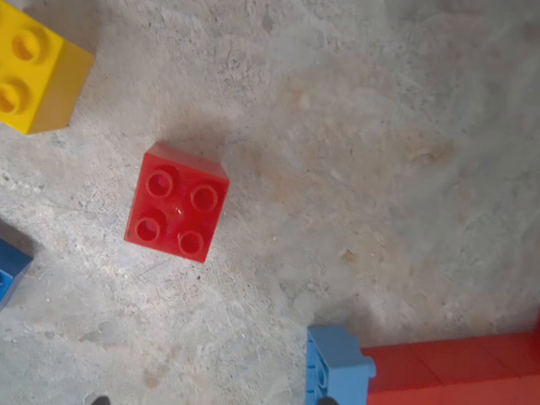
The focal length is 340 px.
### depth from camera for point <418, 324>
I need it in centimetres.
21

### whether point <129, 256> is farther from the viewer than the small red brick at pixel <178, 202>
Yep.

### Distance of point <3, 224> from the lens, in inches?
6

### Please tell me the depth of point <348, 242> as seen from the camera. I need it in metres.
0.18

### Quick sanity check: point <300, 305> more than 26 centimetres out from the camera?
Nope.

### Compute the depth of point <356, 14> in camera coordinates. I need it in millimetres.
155

